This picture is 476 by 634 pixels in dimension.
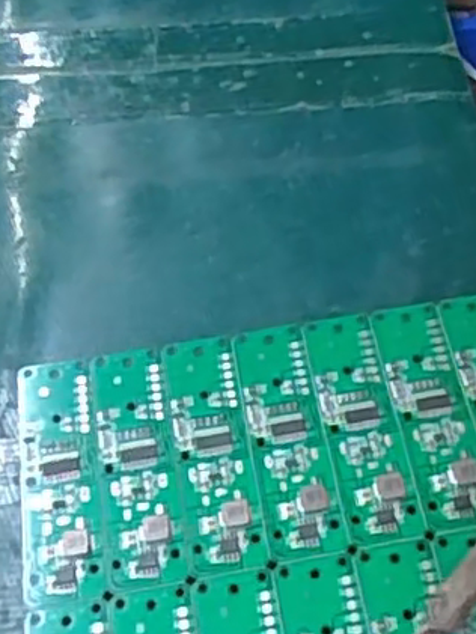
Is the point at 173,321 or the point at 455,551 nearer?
the point at 455,551

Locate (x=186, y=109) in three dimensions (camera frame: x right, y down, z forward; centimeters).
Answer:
(-2.0, -7.9, 32.7)

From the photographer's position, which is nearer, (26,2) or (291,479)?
(291,479)

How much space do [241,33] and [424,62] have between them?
0.243 feet

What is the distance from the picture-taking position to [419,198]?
12.08 inches

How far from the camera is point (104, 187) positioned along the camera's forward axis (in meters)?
0.31

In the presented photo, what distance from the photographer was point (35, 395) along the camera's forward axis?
26.5cm

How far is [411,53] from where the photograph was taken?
339mm

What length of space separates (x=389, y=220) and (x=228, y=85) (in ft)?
0.28

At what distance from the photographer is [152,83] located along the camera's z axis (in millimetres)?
334

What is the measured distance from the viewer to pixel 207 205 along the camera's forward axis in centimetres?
30.9

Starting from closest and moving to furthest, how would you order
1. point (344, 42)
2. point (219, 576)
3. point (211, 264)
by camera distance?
point (219, 576)
point (211, 264)
point (344, 42)

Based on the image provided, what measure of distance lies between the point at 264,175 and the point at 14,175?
9.0 cm

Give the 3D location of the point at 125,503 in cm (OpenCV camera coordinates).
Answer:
(-3.1, 5.1, 25.1)

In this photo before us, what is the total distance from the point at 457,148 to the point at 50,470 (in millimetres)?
179

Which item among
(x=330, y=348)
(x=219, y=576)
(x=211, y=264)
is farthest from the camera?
(x=211, y=264)

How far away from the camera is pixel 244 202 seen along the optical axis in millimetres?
308

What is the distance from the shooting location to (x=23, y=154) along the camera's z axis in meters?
0.32

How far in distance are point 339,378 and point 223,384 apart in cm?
3.5

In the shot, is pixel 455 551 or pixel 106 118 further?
pixel 106 118

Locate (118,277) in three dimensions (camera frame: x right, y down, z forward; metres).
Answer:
(-0.040, -0.013, 0.298)

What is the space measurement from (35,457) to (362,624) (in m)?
0.10

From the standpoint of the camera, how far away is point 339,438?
0.845 feet
